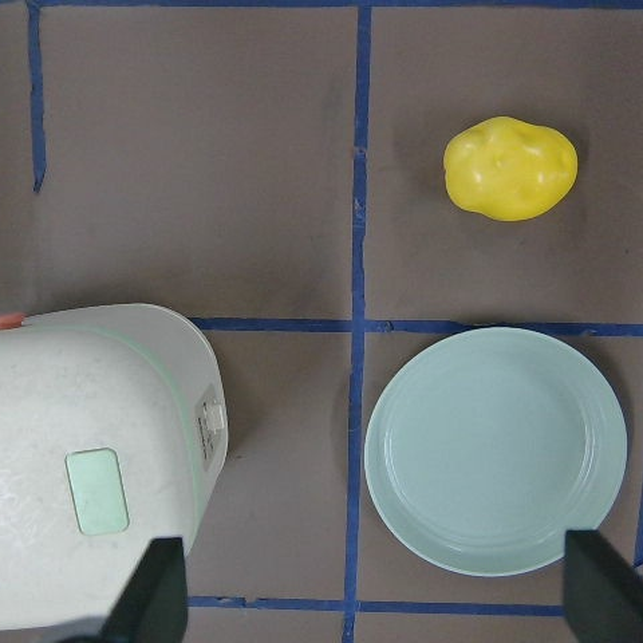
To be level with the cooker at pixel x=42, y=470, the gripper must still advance 0.15 m.
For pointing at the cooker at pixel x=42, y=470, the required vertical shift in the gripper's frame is down.
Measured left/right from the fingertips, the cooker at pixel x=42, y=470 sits 0.15 m left.
